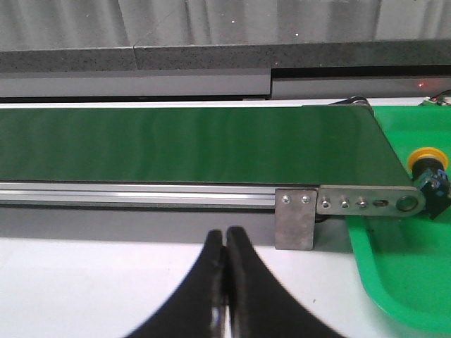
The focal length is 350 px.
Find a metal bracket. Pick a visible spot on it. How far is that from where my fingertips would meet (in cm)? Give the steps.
Where the fingertips would meet: at (232, 256), depth ≈ 11.7 cm
Metal bracket: at (295, 219), depth ≈ 30.0 cm
Forward = object depth − fingertip depth = 30.0 − 11.7 = 18.3 cm
Right of the fingertips ≈ 6.0 cm
Down from the fingertips ≈ 1.9 cm
Distance = √(forward² + right² + down²) = √(18.3² + 6.0² + 1.9²) = 19.4 cm
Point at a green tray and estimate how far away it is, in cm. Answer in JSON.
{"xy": [409, 282], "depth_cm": 28.2}
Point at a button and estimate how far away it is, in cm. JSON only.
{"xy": [428, 169], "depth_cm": 33.7}
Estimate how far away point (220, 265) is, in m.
0.088
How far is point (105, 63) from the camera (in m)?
0.582
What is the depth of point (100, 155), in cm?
34.2
